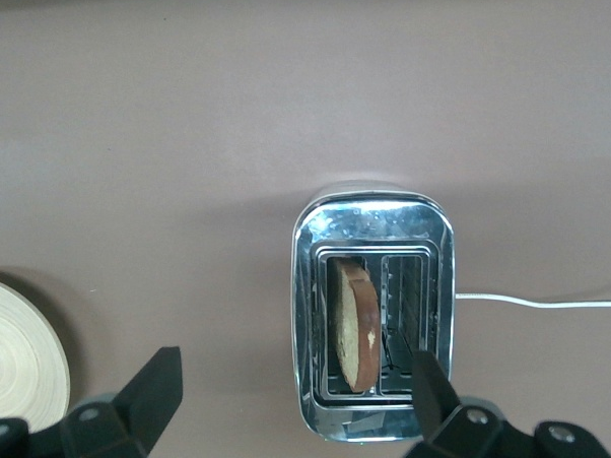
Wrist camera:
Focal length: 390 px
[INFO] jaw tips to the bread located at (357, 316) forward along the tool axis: 15.9cm
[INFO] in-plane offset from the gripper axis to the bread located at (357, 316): Right by 3.8cm, down by 4.2cm
